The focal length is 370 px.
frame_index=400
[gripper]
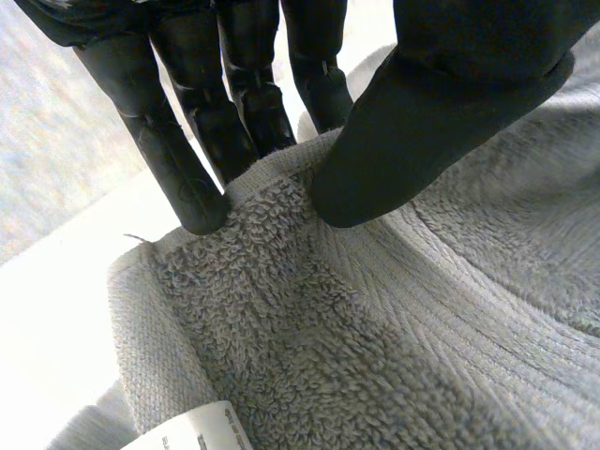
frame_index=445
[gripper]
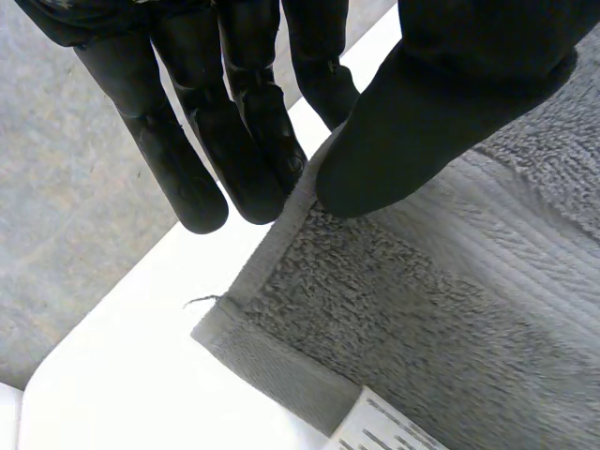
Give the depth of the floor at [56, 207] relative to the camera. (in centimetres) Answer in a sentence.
The floor at [56, 207] sits about 52.9 centimetres away.
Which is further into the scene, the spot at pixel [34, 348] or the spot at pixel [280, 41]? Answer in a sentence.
The more distant is the spot at pixel [280, 41].
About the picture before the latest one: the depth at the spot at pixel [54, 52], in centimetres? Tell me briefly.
47.0 centimetres.
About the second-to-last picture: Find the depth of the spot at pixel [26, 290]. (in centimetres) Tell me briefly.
Roughly 40.8 centimetres.
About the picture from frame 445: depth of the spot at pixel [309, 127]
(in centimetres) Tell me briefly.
Roughly 60.1 centimetres.
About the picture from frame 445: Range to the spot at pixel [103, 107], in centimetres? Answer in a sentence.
The camera is 53.2 centimetres from the spot at pixel [103, 107].
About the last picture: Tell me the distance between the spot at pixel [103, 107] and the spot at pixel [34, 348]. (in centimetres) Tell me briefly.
Roughly 38.0 centimetres in a straight line.
